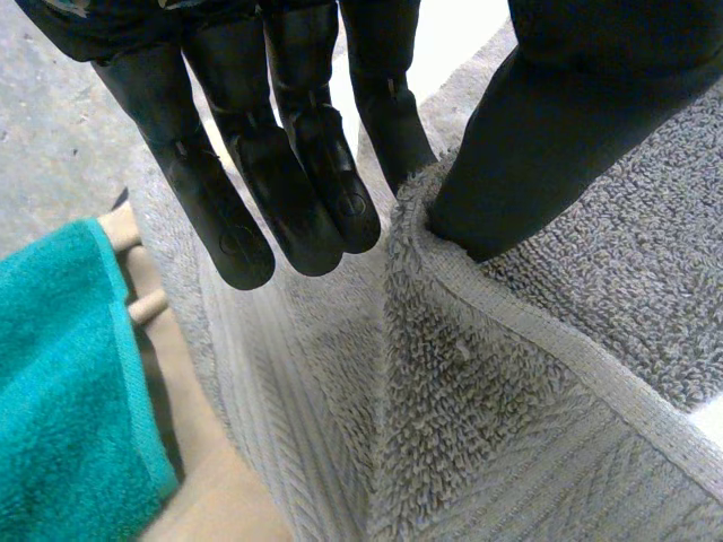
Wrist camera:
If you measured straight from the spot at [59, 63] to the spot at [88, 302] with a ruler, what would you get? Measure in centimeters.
38.9
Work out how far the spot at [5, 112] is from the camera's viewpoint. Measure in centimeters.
47.8
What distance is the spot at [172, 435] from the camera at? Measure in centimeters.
18.6
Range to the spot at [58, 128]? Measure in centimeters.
50.8
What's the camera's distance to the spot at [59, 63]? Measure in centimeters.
48.9
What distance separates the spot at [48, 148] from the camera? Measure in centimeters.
50.9
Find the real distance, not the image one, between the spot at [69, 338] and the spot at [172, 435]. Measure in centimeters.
8.4
